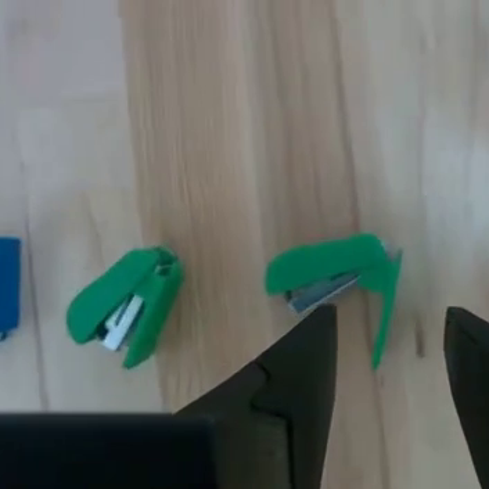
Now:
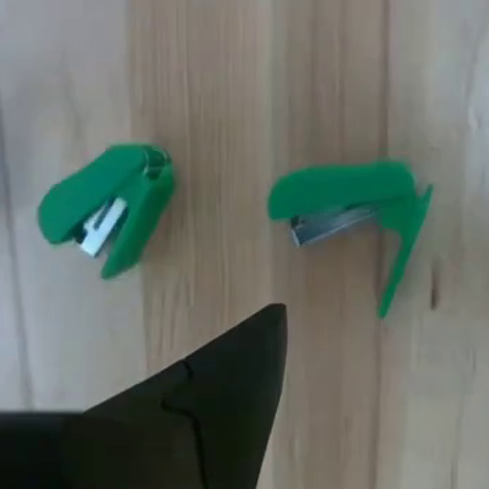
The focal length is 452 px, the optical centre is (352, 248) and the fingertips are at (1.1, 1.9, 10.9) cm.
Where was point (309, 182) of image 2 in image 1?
[298, 257]
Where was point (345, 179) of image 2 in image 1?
[327, 253]
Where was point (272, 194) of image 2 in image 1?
[267, 274]
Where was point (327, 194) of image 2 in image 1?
[315, 266]
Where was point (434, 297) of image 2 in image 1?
[420, 346]
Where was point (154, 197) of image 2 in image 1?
[166, 290]
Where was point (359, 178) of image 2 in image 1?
[339, 250]
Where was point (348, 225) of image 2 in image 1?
[337, 291]
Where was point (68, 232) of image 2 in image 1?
[92, 331]
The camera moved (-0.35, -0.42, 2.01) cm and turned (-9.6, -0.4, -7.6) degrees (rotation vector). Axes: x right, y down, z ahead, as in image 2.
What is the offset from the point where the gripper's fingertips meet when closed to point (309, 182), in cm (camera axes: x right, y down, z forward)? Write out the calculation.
In image 1: (298, 257)
Lens distortion: small
With the camera's turn undone = (298, 257) rotated by (9.6, 0.4, 7.6) degrees = (305, 174)
Disparity in y = 174 - 182 = -8 px, too small to triangulate
Estimated depth ≈ 11.6 cm
Right of the camera = (x - centre x) × depth / focal length = (309 - 352) × 11.6 / 452 = -1.1 cm
Down from the camera = (y - centre y) × depth / focal length = (182 - 248) × 11.6 / 452 = -1.7 cm
Offset = (right, down, depth) - fingertips = (-1.1, -1.7, 11.6) - (1.1, 1.9, 10.9) = (-2.2, -3.6, 0.7) cm
If I closed now, would that point be between the fingertips? no
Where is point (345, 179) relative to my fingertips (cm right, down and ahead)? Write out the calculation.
In image 1: (327, 253)
Lens distortion: small
With the camera's turn undone = (327, 253) rotated by (9.6, 0.4, 7.6) degrees = (334, 174)
Disparity in x = 334 - 345 = -11 px
Pixels from centre = 334 - 352 = -18 px
Depth = (focal length × move right - pixels from centre × move ahead) / disparity = (452 × (-0.35) - (-18) × 2.01) / (-11) = (-158.2 - (-36.18)) / (-11) = -122.02 / (-11) = 11.1 cm
Right of the camera = (x - centre x) × depth / focal length = (345 - 352) × 11.1 / 452 = -0.2 cm
Down from the camera = (y - centre y) × depth / focal length = (179 - 248) × 11.1 / 452 = -1.7 cm
Offset = (right, down, depth) - fingertips = (-0.2, -1.7, 11.1) - (1.1, 1.9, 10.9) = (-1.3, -3.6, 0.2) cm
If I closed now, would that point be between the fingertips? no
